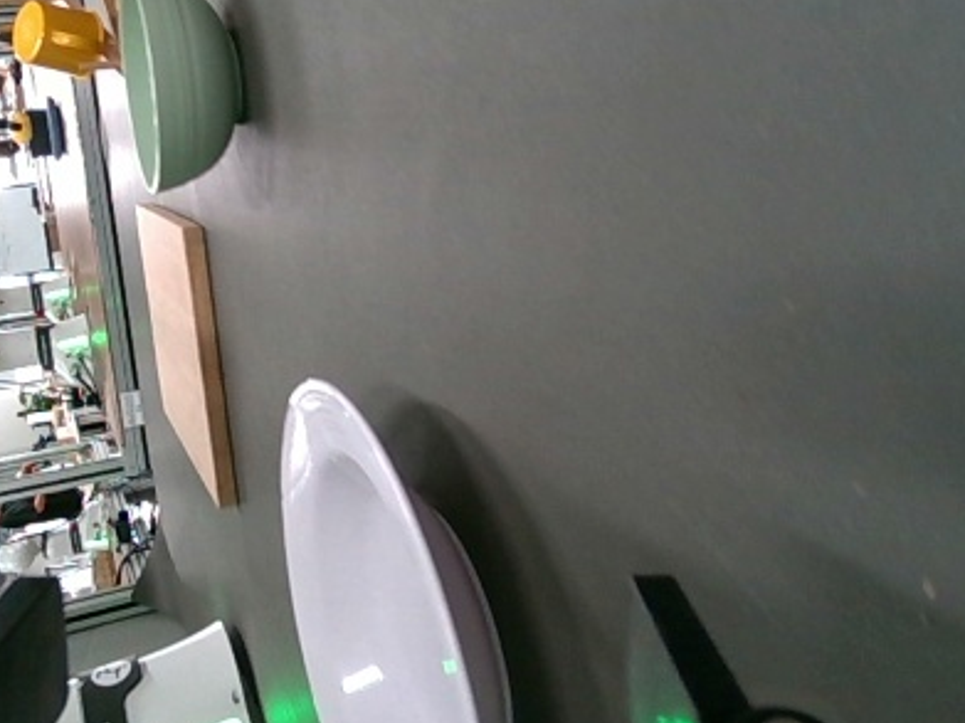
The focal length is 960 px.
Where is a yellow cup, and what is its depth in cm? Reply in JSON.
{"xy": [62, 38], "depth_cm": 97.8}
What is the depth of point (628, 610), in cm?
25.1
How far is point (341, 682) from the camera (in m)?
0.446
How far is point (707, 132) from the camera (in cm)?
19.5
